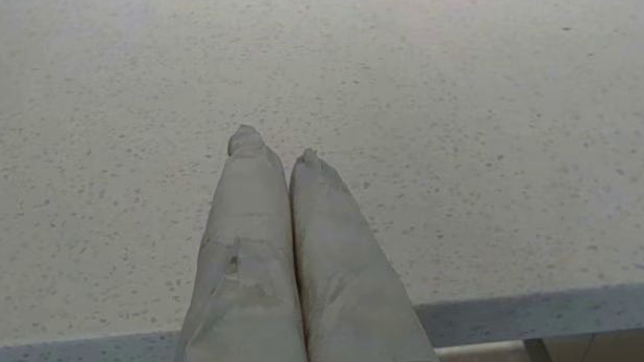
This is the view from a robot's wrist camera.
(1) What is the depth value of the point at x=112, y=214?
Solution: 13.8 in
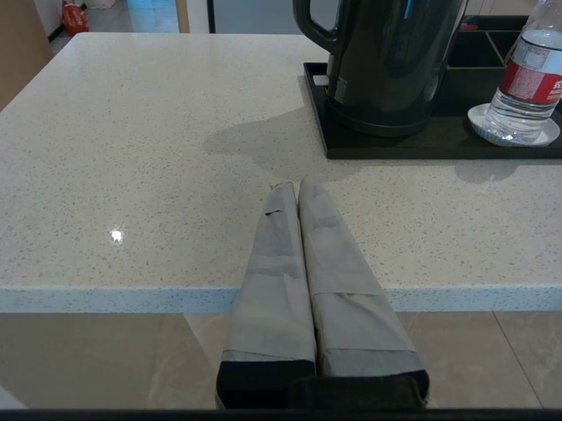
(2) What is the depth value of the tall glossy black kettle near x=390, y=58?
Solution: 17.0 in
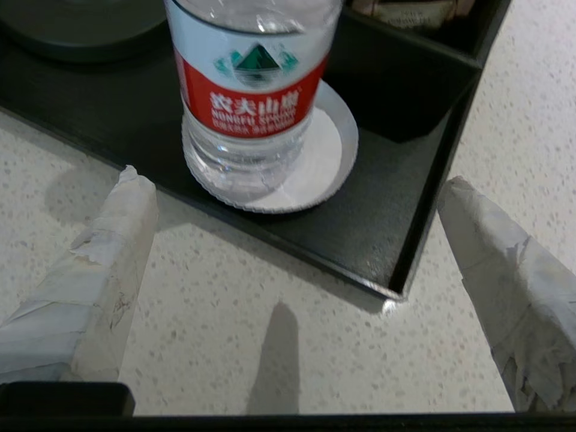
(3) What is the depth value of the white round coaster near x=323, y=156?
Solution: 8.0 in
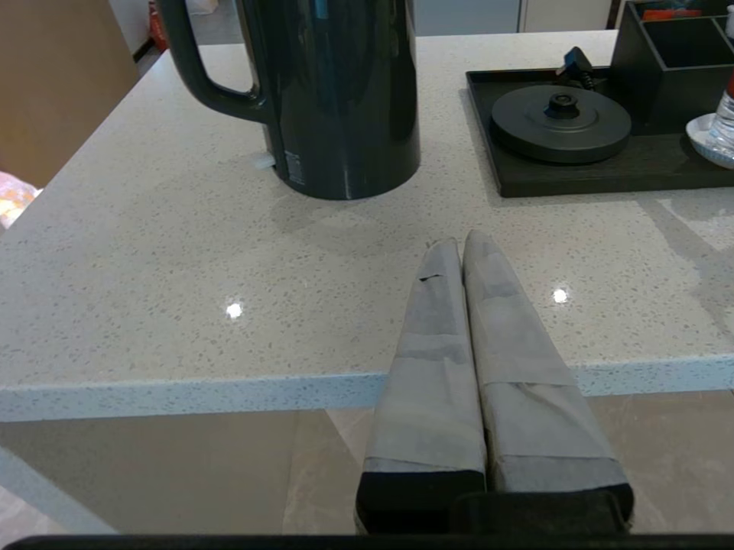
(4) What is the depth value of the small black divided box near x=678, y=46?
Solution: 19.9 in
